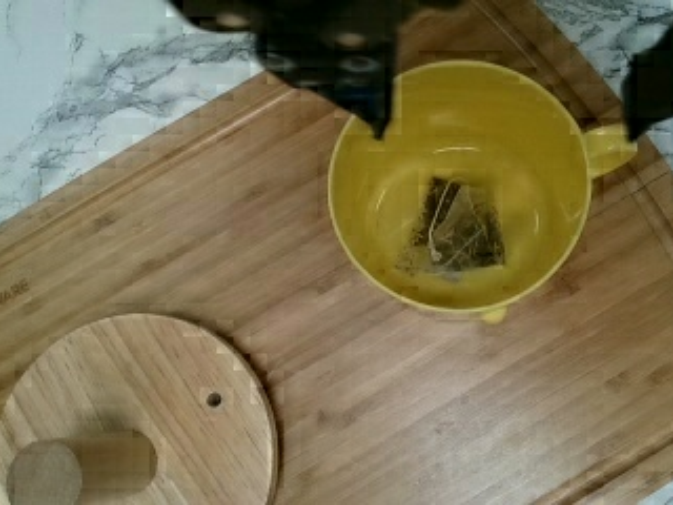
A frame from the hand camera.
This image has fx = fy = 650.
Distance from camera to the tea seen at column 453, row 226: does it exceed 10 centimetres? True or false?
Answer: True.
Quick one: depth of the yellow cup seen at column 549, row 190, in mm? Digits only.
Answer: 305
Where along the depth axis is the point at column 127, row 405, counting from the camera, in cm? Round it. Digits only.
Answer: 33
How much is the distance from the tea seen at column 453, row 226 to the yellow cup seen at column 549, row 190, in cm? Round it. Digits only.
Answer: 5
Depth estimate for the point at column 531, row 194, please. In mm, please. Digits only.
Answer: 320
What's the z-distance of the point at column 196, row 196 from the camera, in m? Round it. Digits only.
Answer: 0.37
